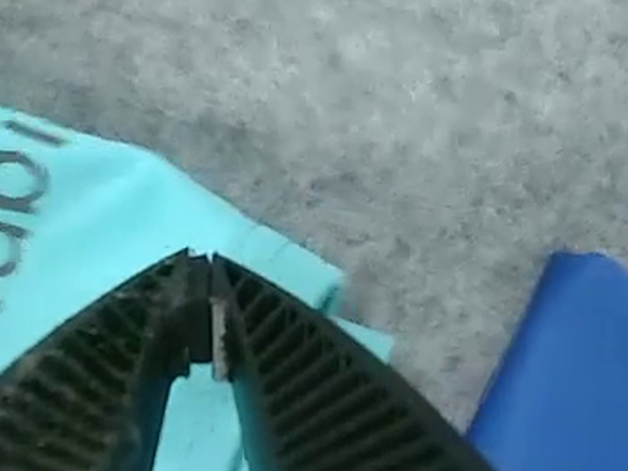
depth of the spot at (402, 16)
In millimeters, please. 169 mm.
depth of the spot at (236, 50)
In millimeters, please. 167 mm.
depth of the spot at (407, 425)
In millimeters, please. 97 mm.
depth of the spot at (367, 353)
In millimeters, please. 109 mm.
